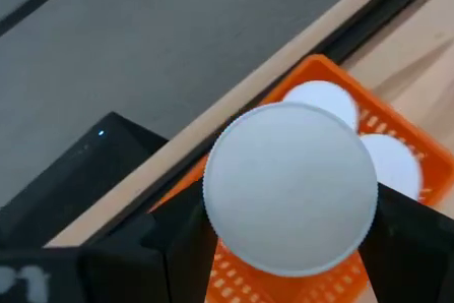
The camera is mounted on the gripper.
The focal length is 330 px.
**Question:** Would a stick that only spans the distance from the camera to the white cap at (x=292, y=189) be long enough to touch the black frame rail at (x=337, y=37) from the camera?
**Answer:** no

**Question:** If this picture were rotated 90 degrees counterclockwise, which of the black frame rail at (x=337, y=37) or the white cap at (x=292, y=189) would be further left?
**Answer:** the black frame rail

